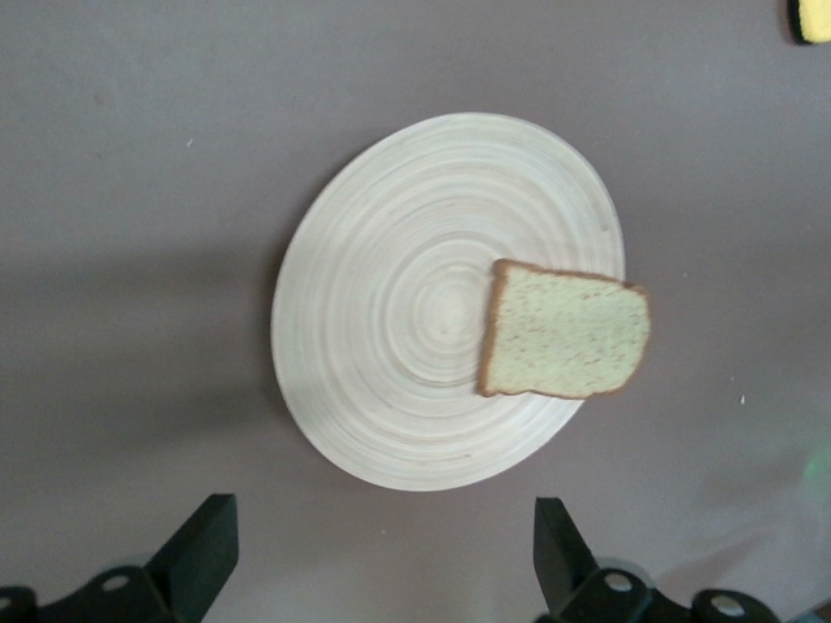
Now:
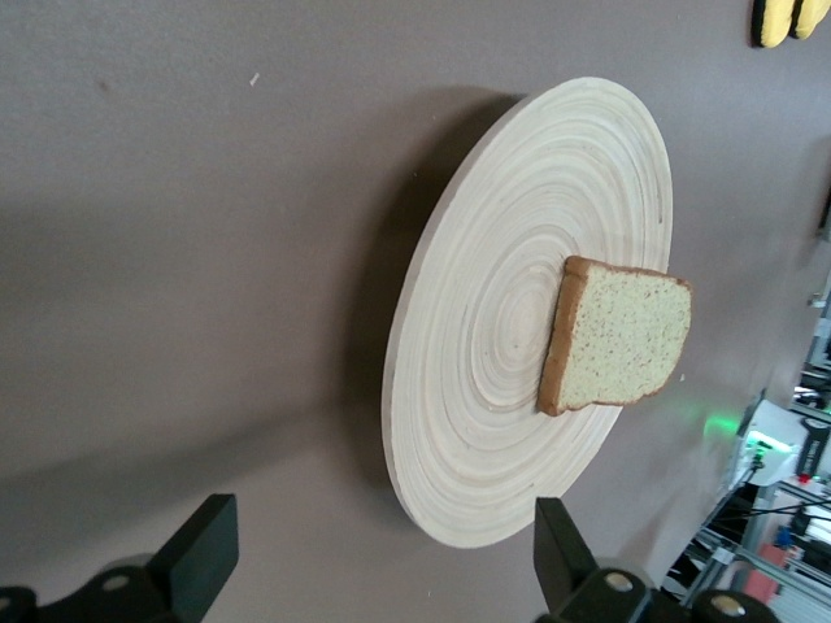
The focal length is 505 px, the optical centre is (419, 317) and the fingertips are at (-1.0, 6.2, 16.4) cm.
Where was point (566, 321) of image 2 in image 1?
[492, 314]
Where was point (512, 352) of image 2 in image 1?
[440, 336]
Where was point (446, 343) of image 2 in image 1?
[351, 318]
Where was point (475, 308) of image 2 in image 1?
[385, 295]
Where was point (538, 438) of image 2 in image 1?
[479, 416]
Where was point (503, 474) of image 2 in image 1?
[436, 438]
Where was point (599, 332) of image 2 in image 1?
[528, 327]
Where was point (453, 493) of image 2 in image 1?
[379, 445]
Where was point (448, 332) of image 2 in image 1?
[352, 310]
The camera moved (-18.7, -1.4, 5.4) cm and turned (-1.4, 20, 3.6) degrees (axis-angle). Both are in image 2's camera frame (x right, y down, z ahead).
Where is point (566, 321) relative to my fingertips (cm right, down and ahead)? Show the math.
Same point in image 1: (492, 314)
Lens distortion: small
With the camera's turn undone = (492, 314) rotated by (1.4, -20, -3.6) degrees = (313, 302)
Disparity in x = 313 − 566 = -253 px
Pixels from centre = 313 − 419 = -106 px
Depth = (focal length × move right − pixels from centre × move ahead) ÷ disparity = (505 × (-18.7) − (-106) × 5.4) ÷ (-253) = (-9443.5 − (-572.4)) ÷ (-253) = -8871.1 ÷ (-253) = 35.1 cm
Right of the camera = (x − centre x) × depth ÷ focal length = (566 − 419) × 35.1 ÷ 505 = 10.2 cm
Down from the camera = (y − centre y) × depth ÷ focal length = (321 − 317) × 35.1 ÷ 505 = 0.3 cm
Offset = (right, down, depth) − fingertips = (10.2, 0.3, 35.1) − (-1.0, 6.2, 16.4) = (11.2, -5.9, 18.7) cm
Would the fingertips close on that exact spot? no
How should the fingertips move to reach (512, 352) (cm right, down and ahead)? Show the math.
Same point in image 1: (440, 336)
Lens distortion: small
With the camera's turn undone = (440, 336) rotated by (1.4, -20, -3.6) degrees = (260, 328)
Disparity in x = 260 − 512 = -252 px
Pixels from centre = 260 − 419 = -159 px
Depth = (focal length × move right − pixels from centre × move ahead) ÷ disparity = (505 × (-18.7) − (-159) × 5.4) ÷ (-252) = (-9443.5 − (-858.6)) ÷ (-252) = -8584.9 ÷ (-252) = 34.1 cm
Right of the camera = (x − centre x) × depth ÷ focal length = (512 − 419) × 34.1 ÷ 505 = 6.3 cm
Down from the camera = (y − centre y) × depth ÷ focal length = (352 − 317) × 34.1 ÷ 505 = 2.4 cm
Offset = (right, down, depth) − fingertips = (6.3, 2.4, 34.1) − (-1.0, 6.2, 16.4) = (7.3, -3.8, 17.7) cm
Would the fingertips close on that exact spot? no
